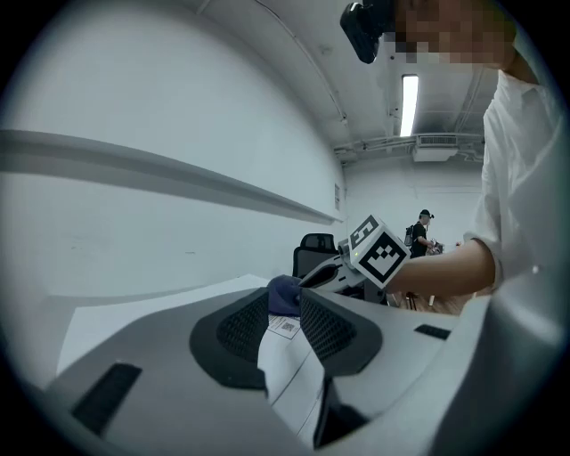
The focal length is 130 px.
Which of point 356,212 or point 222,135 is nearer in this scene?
point 222,135

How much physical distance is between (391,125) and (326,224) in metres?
2.294

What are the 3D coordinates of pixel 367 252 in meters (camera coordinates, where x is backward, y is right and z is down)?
(-0.157, 0.108, 0.035)

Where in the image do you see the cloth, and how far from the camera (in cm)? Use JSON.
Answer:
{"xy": [283, 291], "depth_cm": 22.8}

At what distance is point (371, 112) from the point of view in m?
1.633

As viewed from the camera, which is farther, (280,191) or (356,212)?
(356,212)

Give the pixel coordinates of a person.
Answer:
(420,234)

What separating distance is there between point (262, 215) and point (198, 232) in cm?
58.8

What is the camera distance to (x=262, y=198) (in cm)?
121.8

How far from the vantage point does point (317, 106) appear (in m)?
1.658

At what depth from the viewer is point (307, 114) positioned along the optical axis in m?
1.705

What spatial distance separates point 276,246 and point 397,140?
3.259 meters

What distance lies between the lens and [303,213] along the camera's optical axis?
1.827 m

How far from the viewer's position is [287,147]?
1.280 meters

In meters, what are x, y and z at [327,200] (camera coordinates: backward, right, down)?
(-2.228, 0.740, -0.427)

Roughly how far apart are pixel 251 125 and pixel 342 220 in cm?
281.4

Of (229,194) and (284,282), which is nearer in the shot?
(284,282)

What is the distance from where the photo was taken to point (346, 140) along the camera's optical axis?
7.760 ft

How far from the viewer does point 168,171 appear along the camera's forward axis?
61.1cm
